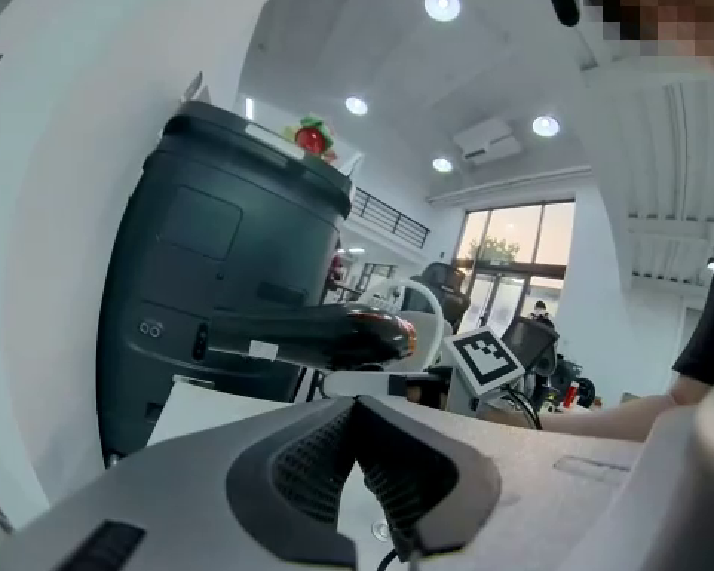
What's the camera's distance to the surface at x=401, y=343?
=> About 25.0 centimetres.
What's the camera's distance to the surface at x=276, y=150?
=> About 42.7 centimetres.
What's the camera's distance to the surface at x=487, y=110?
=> About 368.4 centimetres.
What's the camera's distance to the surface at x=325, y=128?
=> About 48.9 centimetres.
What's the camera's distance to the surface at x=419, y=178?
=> About 640.8 centimetres.
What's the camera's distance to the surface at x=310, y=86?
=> About 420.9 centimetres.
